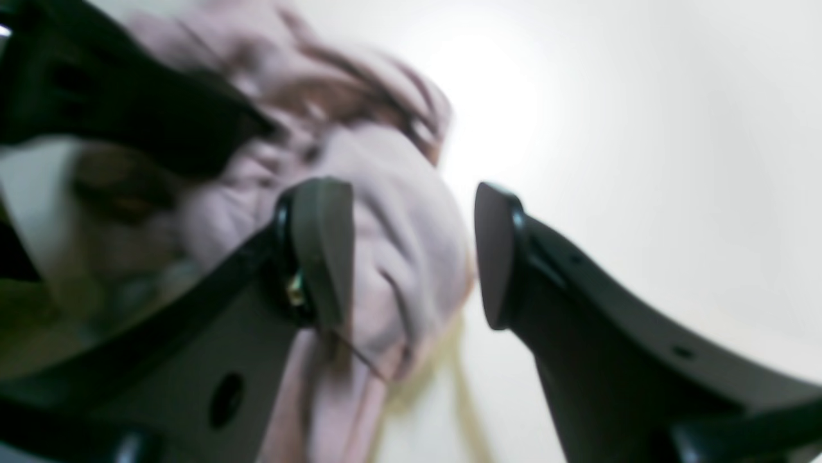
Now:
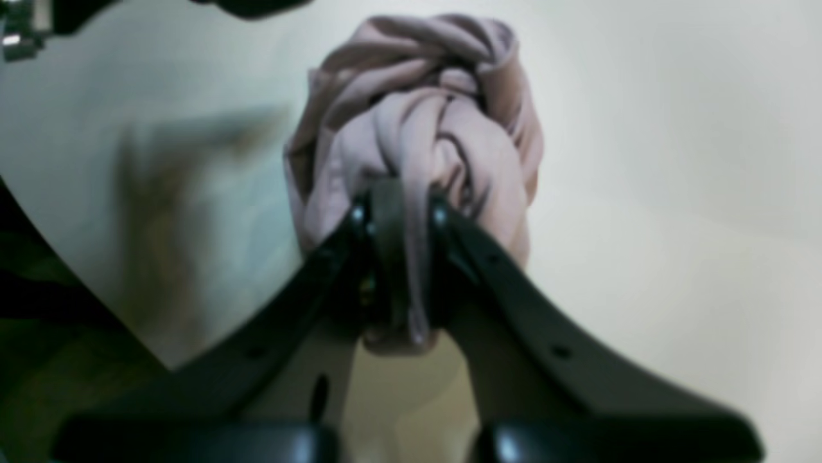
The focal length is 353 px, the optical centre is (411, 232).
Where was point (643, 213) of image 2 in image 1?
[789, 347]
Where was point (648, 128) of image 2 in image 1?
[808, 229]
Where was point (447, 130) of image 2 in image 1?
moved
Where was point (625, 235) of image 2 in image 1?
hidden
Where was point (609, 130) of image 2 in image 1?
[756, 225]
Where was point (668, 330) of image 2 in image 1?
out of view
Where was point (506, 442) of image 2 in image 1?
on the gripper
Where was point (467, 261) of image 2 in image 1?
on the gripper
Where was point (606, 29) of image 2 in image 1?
[765, 82]
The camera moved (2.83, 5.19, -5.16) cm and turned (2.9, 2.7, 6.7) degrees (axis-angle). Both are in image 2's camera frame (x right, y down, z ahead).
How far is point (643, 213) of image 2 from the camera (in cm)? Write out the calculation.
In image 1: (789, 347)
Lens distortion: small
Without the rotation = (789, 347) rotated by (-2.9, -2.7, -6.7) degrees = (771, 318)
Shift in x = 771 - 643 = 128 px
Pixels from centre = 771 - 411 = 360 px
Depth = (focal length * move right - pixels from centre * move ahead) / shift = (353 * 2.83 - 360 * (-5.16)) / 128 = (998.99 - (-1857.6)) / 128 = 2856.59 / 128 = 22.3 cm
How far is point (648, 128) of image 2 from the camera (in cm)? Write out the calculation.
In image 1: (808, 229)
Lens distortion: too large to triangulate
Depth ~ 22.5 cm
